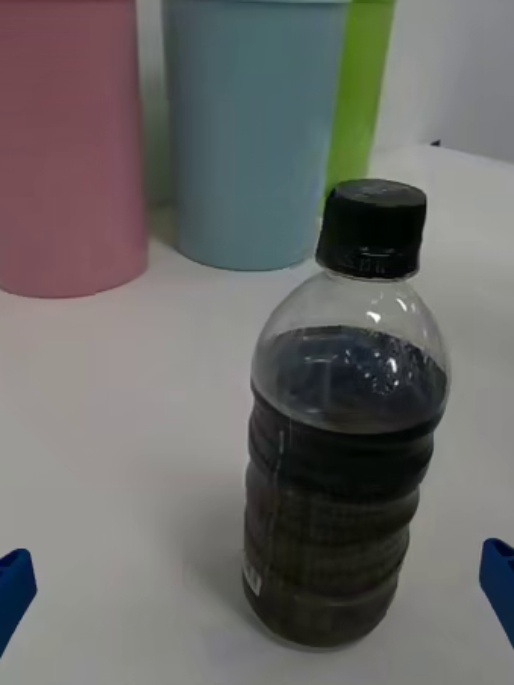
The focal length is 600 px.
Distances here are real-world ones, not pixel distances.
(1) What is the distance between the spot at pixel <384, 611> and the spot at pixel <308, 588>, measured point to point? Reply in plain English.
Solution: Straight line: 4.9 centimeters.
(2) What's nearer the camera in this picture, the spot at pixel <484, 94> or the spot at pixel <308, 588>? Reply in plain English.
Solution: The spot at pixel <308, 588>, I think.
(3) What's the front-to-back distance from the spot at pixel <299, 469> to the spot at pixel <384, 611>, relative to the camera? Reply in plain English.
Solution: Estimated 5.2 centimeters.
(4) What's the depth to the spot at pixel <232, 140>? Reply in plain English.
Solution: Looks like 51.9 centimeters.
